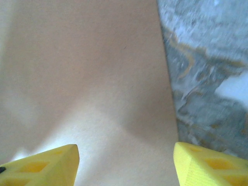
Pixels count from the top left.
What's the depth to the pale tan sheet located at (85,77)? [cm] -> Around 12.3 cm.
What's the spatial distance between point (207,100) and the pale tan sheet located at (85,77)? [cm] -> My estimate is 8.9 cm.
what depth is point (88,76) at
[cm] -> 12.1 cm.
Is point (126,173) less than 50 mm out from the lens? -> Nope
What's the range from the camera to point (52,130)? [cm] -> The camera is 15.5 cm from point (52,130).
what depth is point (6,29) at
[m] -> Around 0.166 m.
